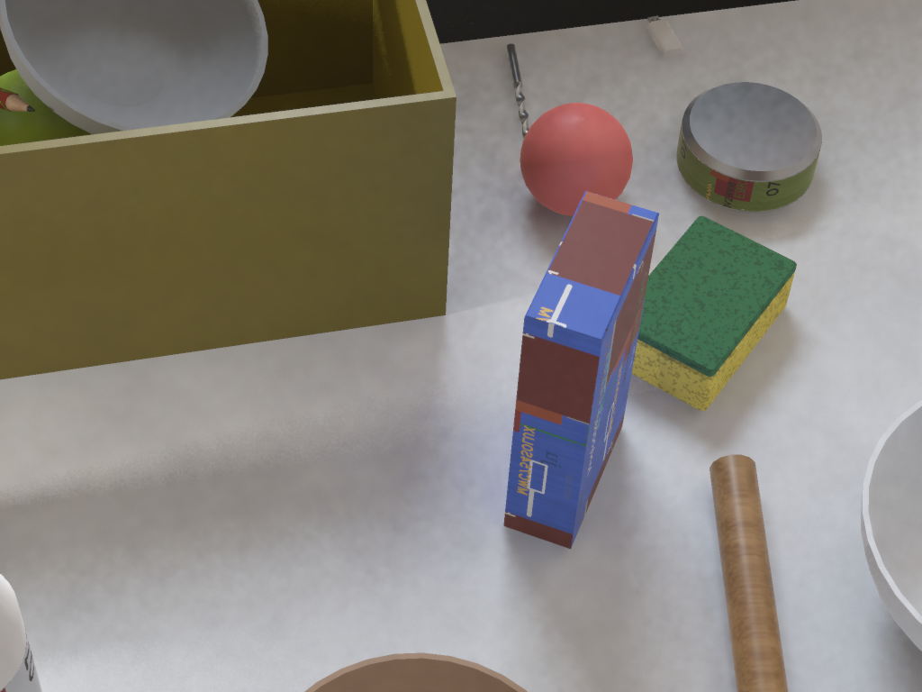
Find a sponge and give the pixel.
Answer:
(708, 311)

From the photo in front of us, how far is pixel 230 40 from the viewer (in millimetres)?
1030

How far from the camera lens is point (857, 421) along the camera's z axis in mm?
1044

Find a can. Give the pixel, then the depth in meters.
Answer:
(748, 147), 1.128 meters

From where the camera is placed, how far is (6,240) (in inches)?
37.73

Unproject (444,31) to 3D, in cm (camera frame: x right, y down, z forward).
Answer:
(-1.3, -25.0, 150.3)

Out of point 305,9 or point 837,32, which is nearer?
point 305,9

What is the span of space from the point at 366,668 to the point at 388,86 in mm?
388

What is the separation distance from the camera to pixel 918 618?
882 mm

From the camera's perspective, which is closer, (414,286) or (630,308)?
(630,308)

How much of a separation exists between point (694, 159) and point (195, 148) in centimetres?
33.3

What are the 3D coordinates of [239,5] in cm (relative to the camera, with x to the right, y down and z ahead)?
(-12.1, -18.5, 102.7)

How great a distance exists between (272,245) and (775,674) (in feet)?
1.123

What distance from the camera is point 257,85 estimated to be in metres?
0.995

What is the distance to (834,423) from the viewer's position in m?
1.043

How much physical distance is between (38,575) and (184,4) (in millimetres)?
320

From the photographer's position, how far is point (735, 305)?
104.5 centimetres

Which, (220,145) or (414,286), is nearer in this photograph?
(220,145)

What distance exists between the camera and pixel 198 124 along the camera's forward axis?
3.053ft
